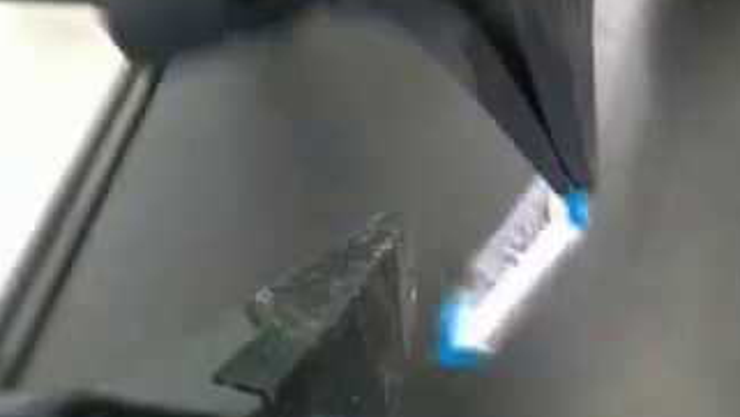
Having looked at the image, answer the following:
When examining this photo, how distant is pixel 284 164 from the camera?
376 millimetres

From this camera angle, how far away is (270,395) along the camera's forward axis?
63 millimetres

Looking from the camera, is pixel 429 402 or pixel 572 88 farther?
pixel 429 402

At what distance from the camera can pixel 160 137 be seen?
0.398 metres

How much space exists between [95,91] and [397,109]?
0.164 m

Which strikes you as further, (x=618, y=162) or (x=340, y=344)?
(x=618, y=162)

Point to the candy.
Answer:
(510, 268)

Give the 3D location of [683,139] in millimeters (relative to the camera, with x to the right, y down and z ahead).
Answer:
(155, -33, 351)

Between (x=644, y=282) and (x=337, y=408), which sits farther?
(x=644, y=282)

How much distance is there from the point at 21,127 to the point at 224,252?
0.145 metres

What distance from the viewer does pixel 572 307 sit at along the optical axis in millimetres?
306

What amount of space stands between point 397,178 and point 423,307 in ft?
0.231

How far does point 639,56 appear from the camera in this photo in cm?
39.0

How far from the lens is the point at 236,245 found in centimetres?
35.0

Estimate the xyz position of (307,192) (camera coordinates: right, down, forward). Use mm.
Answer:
(-27, -8, 362)

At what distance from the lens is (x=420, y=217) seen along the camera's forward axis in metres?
0.345

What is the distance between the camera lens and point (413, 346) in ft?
1.005

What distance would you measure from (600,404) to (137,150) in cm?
25.1
